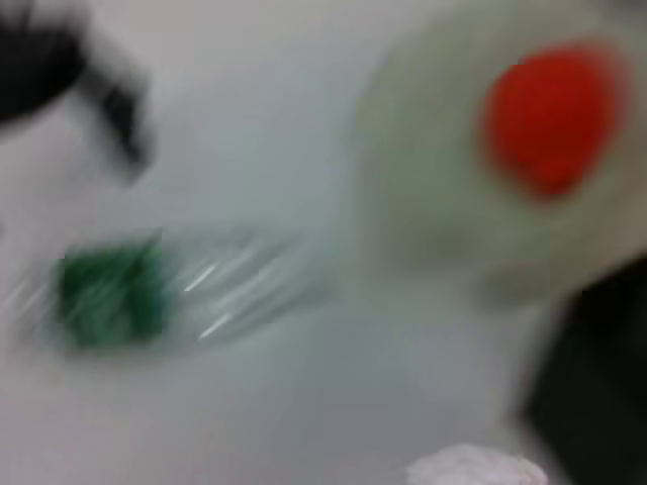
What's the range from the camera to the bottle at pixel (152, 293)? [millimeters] I'd say 392 millimeters.
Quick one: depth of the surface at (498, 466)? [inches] Estimated at 12.6 inches.
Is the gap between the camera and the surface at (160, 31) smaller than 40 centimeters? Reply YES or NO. NO.
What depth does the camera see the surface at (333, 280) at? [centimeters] Close to 39.5 centimeters.
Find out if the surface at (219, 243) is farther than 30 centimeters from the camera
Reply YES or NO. YES.
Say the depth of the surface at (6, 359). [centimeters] The camera is 38.6 centimeters from the surface at (6, 359).
